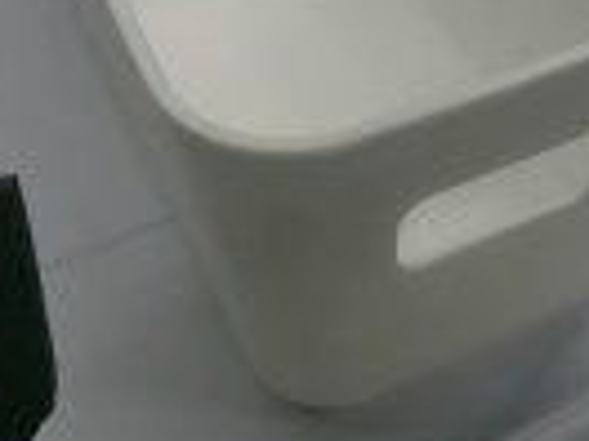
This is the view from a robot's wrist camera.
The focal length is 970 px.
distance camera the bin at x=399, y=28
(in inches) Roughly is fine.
11
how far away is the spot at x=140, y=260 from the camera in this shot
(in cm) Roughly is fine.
24
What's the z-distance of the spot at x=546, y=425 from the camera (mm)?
199
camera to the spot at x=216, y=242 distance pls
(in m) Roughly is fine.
0.16
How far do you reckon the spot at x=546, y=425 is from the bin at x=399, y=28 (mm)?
126
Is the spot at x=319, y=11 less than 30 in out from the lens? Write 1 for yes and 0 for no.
1
